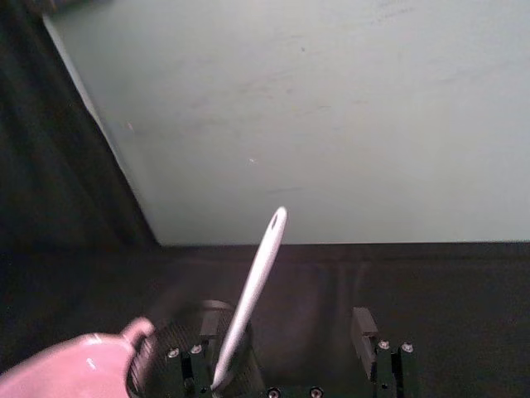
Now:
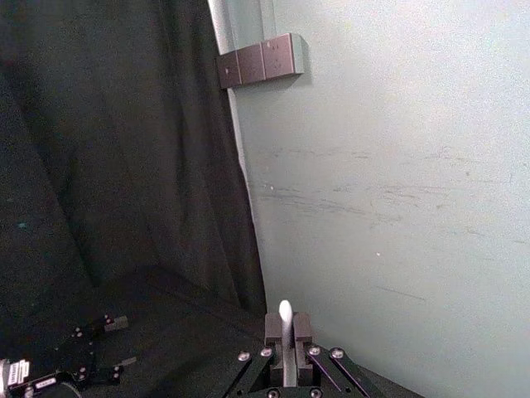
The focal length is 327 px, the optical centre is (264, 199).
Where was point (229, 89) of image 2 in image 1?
[45, 19]
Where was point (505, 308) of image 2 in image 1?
[362, 168]
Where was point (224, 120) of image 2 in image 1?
[50, 59]
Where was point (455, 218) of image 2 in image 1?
[304, 97]
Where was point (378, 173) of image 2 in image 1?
[228, 74]
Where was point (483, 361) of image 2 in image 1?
[358, 224]
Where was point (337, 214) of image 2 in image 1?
[203, 132]
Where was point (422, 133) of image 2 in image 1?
[255, 18]
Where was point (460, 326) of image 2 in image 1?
[335, 200]
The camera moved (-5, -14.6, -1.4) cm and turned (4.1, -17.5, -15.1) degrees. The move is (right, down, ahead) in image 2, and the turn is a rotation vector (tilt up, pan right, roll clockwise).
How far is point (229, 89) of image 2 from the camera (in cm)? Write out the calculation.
Match in image 1: (45, 19)
Lens distortion: small
With the camera's turn undone = (45, 19) rotated by (-4.1, 17.5, 15.1) degrees = (213, 36)
Parallax in y = 36 − 89 = -53 px
Pixels from centre = 36 − 199 = -163 px
Depth = (focal length × move down − pixels from centre × move ahead) ÷ parallax = (327 × (-14.6) − (-163) × (-1.4)) ÷ (-53) = (-4774.2 − 228.2) ÷ (-53) = -5002.4 ÷ (-53) = 94.4 cm
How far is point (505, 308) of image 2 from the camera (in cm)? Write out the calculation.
Match in image 1: (362, 168)
Lens distortion: small
With the camera's turn undone = (362, 168) rotated by (-4.1, 17.5, 15.1) degrees = (487, 234)
Parallax in y = 234 − 308 = -74 px
Pixels from centre = 234 − 199 = 35 px
Depth = (focal length × move down − pixels from centre × move ahead) ÷ parallax = (327 × (-14.6) − 35 × (-1.4)) ÷ (-74) = (-4774.2 − (-49)) ÷ (-74) = -4725.2 ÷ (-74) = 63.9 cm
